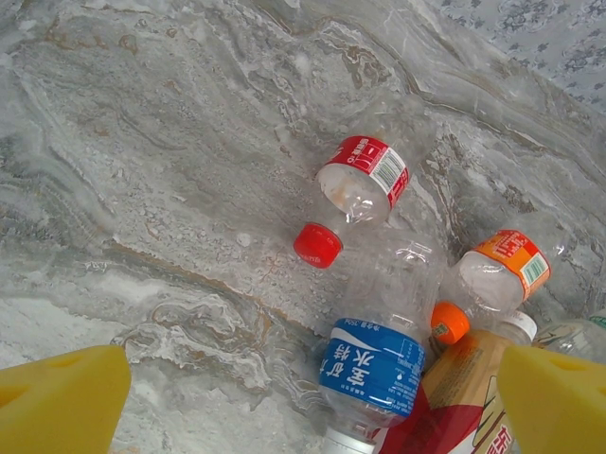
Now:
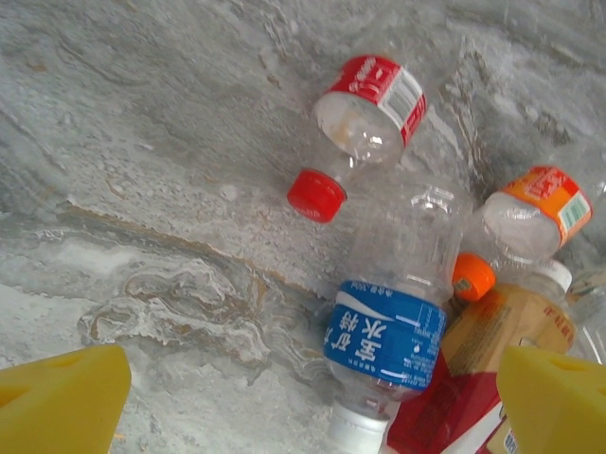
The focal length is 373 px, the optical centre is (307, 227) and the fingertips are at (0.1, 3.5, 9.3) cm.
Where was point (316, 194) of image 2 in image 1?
[318, 243]
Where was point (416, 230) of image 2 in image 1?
[399, 277]
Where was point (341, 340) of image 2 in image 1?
[335, 369]
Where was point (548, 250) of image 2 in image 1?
[514, 301]
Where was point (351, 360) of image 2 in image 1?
[343, 385]
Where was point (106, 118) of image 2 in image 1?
[150, 174]
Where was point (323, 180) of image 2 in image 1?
[324, 232]
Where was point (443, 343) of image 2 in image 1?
[424, 380]
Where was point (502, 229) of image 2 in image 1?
[474, 281]
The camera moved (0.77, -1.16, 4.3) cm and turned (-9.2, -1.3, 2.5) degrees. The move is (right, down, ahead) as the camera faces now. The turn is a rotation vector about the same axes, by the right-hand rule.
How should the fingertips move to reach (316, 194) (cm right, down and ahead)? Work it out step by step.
Same point in image 1: (318, 243)
Lens distortion: small
Without the rotation = (318, 243) rotated by (9.2, 1.3, -2.5) degrees = (326, 182)
Shift in y = 182 − 194 = -12 px
Pixels from centre = 182 − 227 = -45 px
Depth = (focal length × move down − pixels from centre × move ahead) ÷ shift = (373 × (-1.16) − (-45) × 4.3) ÷ (-12) = (-432.68 − (-193.5)) ÷ (-12) = -239.18 ÷ (-12) = 19.9 cm
Right of the camera = (x − centre x) × depth ÷ focal length = (316 − 307) × 19.9 ÷ 373 = 0.5 cm
Down from the camera = (y − centre y) × depth ÷ focal length = (194 − 227) × 19.9 ÷ 373 = -1.8 cm
Offset = (right, down, depth) − fingertips = (0.5, -1.8, 19.9) − (0.1, 3.5, 9.3) = (0.4, -5.3, 10.6) cm
Between the fingers? no
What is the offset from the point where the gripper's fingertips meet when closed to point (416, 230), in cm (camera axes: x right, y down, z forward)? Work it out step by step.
Same point in image 1: (399, 277)
Lens distortion: small
Without the rotation = (399, 277) rotated by (9.2, 1.3, -2.5) degrees = (408, 213)
Shift in y = 213 − 230 = -17 px
Pixels from centre = 213 − 227 = -14 px
Depth = (focal length × move down − pixels from centre × move ahead) ÷ shift = (373 × (-1.16) − (-14) × 4.3) ÷ (-17) = (-432.68 − (-60.2)) ÷ (-17) = -372.48 ÷ (-17) = 21.9 cm
Right of the camera = (x − centre x) × depth ÷ focal length = (416 − 307) × 21.9 ÷ 373 = 6.4 cm
Down from the camera = (y − centre y) × depth ÷ focal length = (230 − 227) × 21.9 ÷ 373 = 0.2 cm
Offset = (right, down, depth) − fingertips = (6.4, 0.2, 21.9) − (0.1, 3.5, 9.3) = (6.3, -3.3, 12.6) cm
Between the fingers? no
